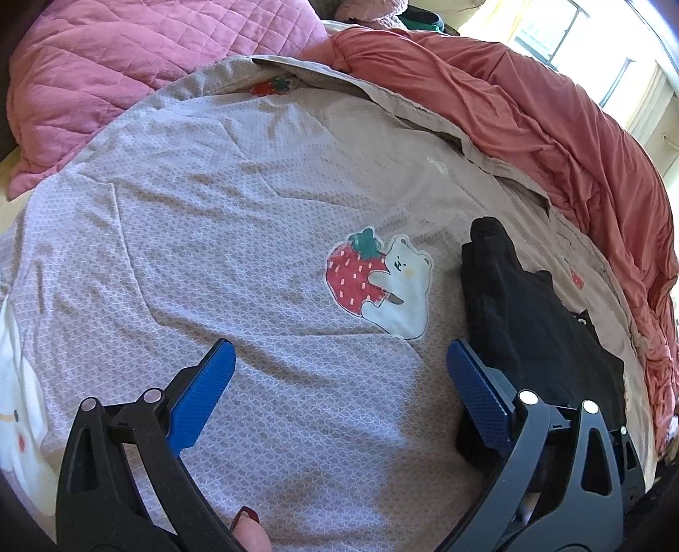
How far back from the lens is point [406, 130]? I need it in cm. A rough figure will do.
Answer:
35
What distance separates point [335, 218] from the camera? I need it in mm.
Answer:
202
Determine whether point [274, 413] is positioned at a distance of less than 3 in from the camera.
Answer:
No.
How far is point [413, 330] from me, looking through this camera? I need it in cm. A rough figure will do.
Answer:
17
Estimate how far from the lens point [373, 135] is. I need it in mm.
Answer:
304
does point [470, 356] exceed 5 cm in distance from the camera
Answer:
Yes.
